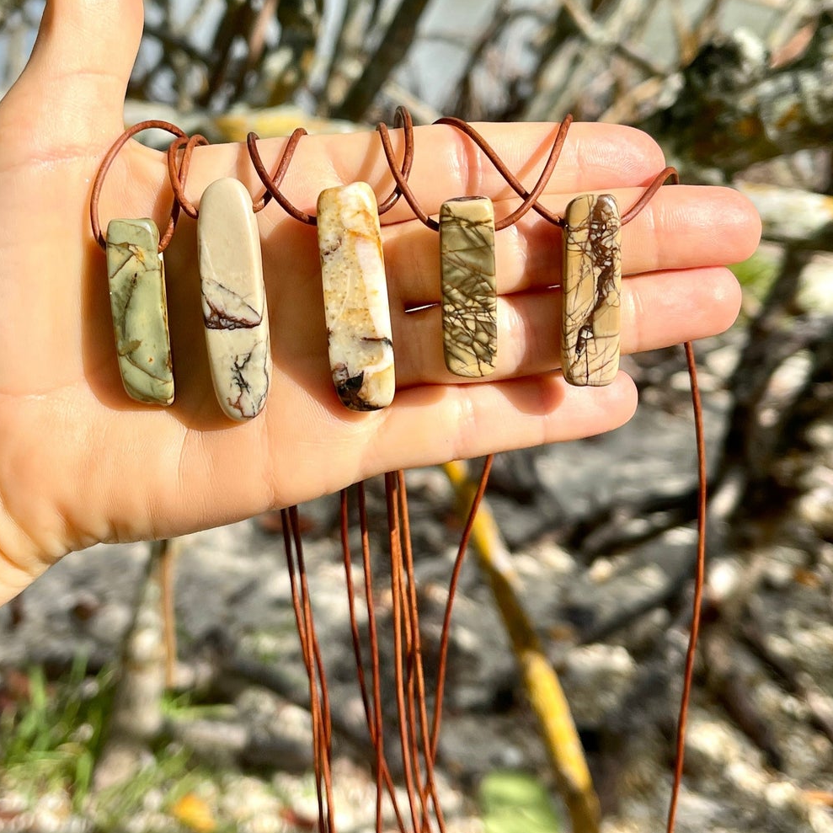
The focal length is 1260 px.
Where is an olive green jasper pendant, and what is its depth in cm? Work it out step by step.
Position in the image: (592, 290)
Edges: (590, 382), (595, 194)
Apparent size = sqrt((595 - 590)**2 + (382 - 194)**2) = 188 px
Physical size ~ 3.8 cm
Depth = focal length * physical size / apparent size = 1260 * 3.8 / 188 = 25.5 cm
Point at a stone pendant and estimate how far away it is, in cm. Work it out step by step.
Position in the image: (233, 300)
Edges: (223, 178), (245, 416)
Apparent size = sqrt((245 - 223)**2 + (416 - 178)**2) = 239 px
Physical size ~ 4.9 cm
Depth = focal length * physical size / apparent size = 1260 * 4.9 / 239 = 25.8 cm
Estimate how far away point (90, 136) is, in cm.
26.1
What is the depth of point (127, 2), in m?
0.256
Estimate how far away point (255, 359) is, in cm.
25.8
